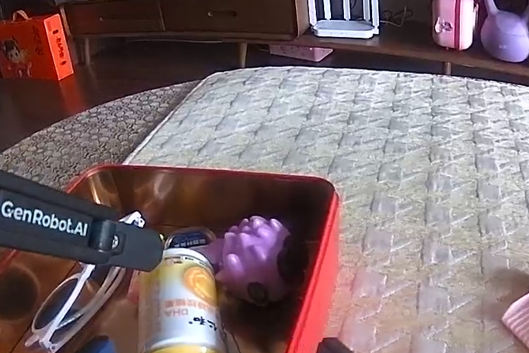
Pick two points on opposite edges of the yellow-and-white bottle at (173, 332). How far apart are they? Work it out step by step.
Real size ≈ 4.3 cm
Endpoints: (138, 335), (221, 329)
Apparent size = √((221 - 138)² + (335 - 329)²) = 83 px
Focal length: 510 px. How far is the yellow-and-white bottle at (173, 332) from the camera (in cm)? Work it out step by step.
Depth = focal length · real size / apparent size = 510 · 4.3 / 83 = 26.4 cm
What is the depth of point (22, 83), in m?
2.313
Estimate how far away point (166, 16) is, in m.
1.929
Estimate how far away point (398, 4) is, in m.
1.738
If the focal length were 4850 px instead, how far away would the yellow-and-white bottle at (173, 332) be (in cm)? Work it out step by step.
Depth = focal length · real size / apparent size = 4850 · 4.3 / 83 = 251.3 cm
